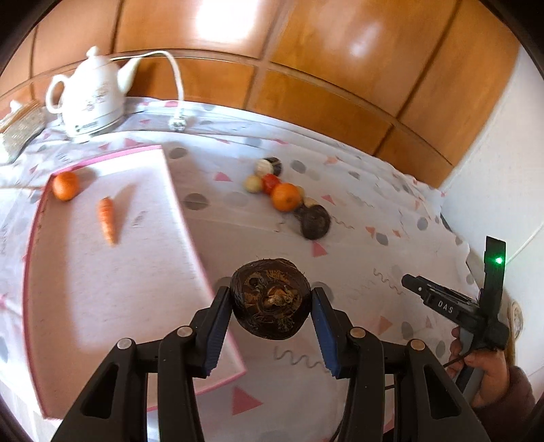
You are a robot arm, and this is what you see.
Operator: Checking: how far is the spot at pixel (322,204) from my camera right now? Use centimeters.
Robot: 33.1 centimeters
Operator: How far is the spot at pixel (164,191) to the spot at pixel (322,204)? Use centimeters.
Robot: 23.9 centimeters
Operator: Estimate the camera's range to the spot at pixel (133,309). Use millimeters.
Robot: 145 millimeters
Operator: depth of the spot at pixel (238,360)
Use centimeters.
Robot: 12.5 centimeters
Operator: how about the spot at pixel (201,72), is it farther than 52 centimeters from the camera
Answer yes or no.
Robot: no
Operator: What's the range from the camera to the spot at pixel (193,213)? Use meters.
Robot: 0.232 meters
